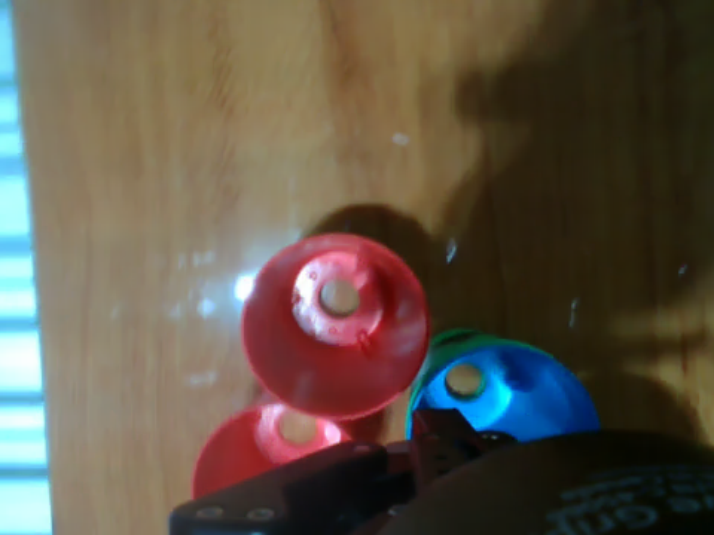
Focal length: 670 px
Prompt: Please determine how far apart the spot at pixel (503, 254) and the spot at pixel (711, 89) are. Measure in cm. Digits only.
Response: 13.8

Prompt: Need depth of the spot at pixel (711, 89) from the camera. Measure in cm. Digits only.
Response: 36.5

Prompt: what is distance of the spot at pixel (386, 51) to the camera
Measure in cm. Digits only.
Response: 36.2

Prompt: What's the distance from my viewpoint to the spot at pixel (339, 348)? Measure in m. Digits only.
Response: 0.357

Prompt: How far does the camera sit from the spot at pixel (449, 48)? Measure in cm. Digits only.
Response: 36.2

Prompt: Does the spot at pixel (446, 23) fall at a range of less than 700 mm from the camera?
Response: yes

